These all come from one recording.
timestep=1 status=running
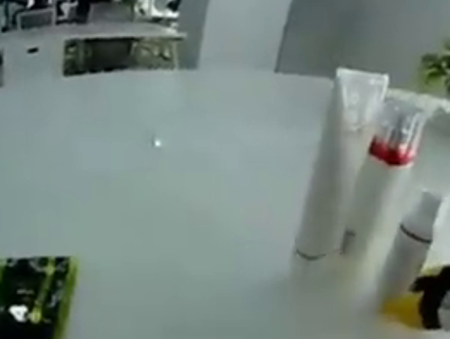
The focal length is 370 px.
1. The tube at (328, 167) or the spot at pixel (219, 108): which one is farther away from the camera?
The spot at pixel (219, 108), I'd say.
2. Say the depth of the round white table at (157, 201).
Roughly 411 millimeters.
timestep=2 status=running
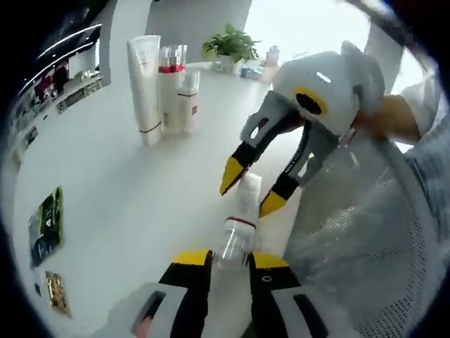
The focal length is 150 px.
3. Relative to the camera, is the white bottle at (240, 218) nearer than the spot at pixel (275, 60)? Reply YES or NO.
YES.
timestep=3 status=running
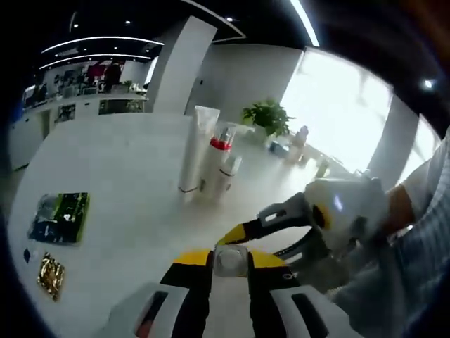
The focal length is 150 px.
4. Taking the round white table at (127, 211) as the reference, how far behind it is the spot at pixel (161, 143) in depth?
271 millimeters, approximately.
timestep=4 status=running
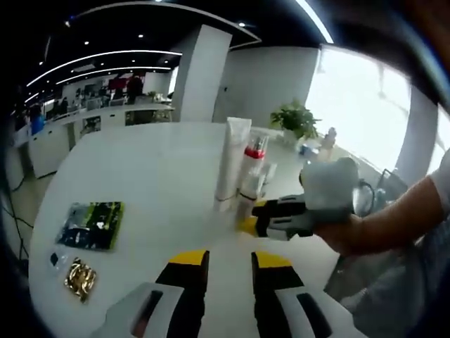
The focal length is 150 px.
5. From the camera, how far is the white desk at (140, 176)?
Estimated at 348 millimeters.
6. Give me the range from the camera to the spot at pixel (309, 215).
Around 175 millimeters.
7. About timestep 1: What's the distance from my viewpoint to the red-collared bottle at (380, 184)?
It's 283 millimeters away.
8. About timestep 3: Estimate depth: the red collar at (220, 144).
I'd estimate 273 millimeters.
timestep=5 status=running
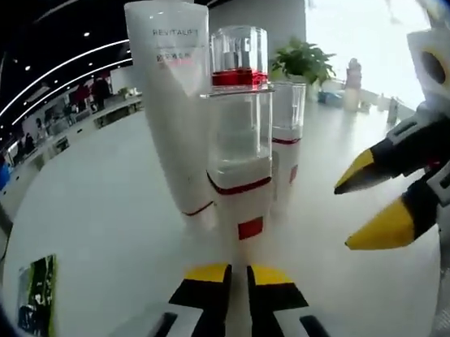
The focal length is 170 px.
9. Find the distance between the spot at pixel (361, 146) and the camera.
Close to 285 millimeters.
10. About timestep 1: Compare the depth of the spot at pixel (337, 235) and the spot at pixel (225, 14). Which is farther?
The spot at pixel (225, 14), it's more distant.
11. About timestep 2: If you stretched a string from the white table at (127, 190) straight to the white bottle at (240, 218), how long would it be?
They're about 159 millimeters apart.
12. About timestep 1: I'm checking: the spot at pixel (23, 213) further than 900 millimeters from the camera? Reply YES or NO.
NO.
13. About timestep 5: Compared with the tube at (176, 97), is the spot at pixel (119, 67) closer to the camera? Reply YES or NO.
NO.
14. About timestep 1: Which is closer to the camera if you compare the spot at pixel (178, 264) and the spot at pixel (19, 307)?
The spot at pixel (19, 307) is nearer.
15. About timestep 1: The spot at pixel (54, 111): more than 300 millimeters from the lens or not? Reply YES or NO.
YES.
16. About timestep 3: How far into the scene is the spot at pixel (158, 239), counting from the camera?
It's about 202 millimeters away.
